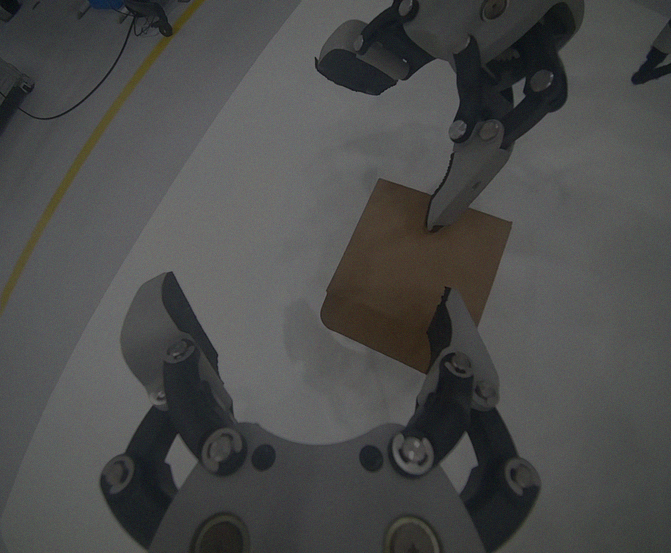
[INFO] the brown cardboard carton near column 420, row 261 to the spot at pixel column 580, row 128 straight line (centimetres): 24.3
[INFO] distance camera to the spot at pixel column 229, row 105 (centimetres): 29.6
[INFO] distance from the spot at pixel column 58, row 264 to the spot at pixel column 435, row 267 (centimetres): 178.4
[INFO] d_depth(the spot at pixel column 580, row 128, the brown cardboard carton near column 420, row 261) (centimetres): 7.2
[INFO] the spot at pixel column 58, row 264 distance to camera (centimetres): 121.7
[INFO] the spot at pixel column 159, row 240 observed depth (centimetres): 28.1
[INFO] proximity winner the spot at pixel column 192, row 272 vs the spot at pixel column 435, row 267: spot at pixel column 435, row 267
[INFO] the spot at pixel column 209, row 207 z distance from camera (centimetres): 27.6
